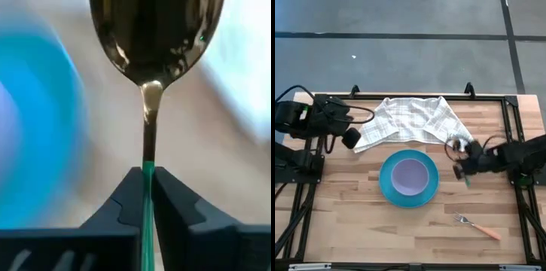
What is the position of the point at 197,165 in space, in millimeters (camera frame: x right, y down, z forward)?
(55, 27, 221)

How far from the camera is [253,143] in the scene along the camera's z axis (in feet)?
0.70

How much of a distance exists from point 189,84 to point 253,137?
0.07m

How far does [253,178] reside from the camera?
0.21 m

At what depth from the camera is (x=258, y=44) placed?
0.708 feet

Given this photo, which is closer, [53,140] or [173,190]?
[173,190]

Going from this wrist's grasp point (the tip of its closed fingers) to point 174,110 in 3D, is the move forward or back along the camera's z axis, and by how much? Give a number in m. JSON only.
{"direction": "forward", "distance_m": 0.127}

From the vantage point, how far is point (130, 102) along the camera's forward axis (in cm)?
24.9

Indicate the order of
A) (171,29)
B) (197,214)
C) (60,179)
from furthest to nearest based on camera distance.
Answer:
(60,179)
(171,29)
(197,214)

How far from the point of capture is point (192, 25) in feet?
0.28

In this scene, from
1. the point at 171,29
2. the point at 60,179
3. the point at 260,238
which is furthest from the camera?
the point at 60,179

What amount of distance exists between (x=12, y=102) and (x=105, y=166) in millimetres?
135

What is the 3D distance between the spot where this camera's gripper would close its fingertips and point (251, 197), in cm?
13.6

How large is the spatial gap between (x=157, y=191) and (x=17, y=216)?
0.707 ft

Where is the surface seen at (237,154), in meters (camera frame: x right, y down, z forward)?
(0.088, 0.016, 0.215)

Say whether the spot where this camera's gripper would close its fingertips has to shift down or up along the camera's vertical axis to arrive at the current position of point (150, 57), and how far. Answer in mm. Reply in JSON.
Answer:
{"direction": "up", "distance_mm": 48}

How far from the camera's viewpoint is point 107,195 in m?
0.23

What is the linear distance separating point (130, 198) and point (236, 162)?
0.17m

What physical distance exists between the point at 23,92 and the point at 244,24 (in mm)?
238

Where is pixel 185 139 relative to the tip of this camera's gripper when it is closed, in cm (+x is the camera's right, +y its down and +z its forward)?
(4.0, -1.5, 11.9)

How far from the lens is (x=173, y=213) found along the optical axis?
2.75 inches

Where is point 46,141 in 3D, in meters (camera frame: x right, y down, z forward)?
(-0.095, 0.007, 0.256)

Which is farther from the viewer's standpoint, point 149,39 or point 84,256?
point 149,39

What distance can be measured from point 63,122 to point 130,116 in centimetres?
7.1

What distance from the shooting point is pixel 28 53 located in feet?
0.89

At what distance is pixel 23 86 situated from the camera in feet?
0.91
